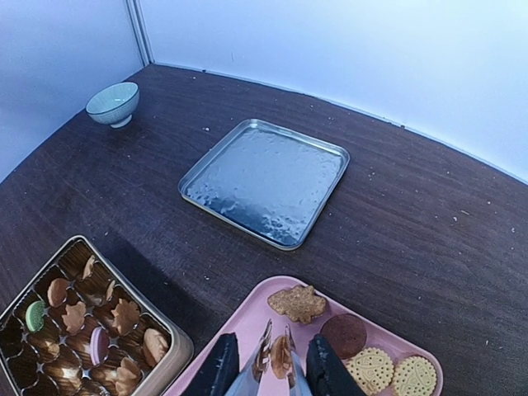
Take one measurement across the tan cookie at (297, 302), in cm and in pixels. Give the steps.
Real size ≈ 3.7 cm
Edge pixels: (286, 314), (313, 287)
Apparent size = sqrt((313 - 286)^2 + (314 - 287)^2) = 38 px
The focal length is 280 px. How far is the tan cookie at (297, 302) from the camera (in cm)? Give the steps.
Distance from the camera = focal length * real size / apparent size = 280 * 3.7 / 38 = 27.3 cm
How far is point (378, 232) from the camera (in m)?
0.322
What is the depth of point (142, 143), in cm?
44.8
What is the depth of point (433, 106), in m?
0.414
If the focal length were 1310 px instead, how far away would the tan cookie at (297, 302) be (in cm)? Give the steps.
Distance from the camera = focal length * real size / apparent size = 1310 * 3.7 / 38 = 127.6 cm
